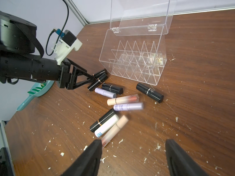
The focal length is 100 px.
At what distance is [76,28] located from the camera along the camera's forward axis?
73.3 cm

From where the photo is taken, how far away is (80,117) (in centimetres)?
35.0

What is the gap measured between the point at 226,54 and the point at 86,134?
0.428 meters

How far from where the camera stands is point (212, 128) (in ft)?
0.558

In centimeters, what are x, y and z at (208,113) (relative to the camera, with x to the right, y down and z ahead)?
(18.9, 4.9, 18.2)

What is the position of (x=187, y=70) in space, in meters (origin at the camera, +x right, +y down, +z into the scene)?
(0.185, -0.043, 0.242)

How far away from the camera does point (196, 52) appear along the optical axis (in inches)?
9.93

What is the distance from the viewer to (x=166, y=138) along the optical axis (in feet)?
0.656

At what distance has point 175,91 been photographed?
23.4 centimetres

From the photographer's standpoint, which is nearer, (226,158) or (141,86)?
(226,158)

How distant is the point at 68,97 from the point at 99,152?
0.391 m

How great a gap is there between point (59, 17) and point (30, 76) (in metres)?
0.557

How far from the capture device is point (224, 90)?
0.185 metres

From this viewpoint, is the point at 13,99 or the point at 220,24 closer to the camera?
the point at 220,24

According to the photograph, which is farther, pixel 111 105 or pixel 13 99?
pixel 13 99

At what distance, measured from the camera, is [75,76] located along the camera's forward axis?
322 millimetres

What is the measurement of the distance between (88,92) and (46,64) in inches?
5.96
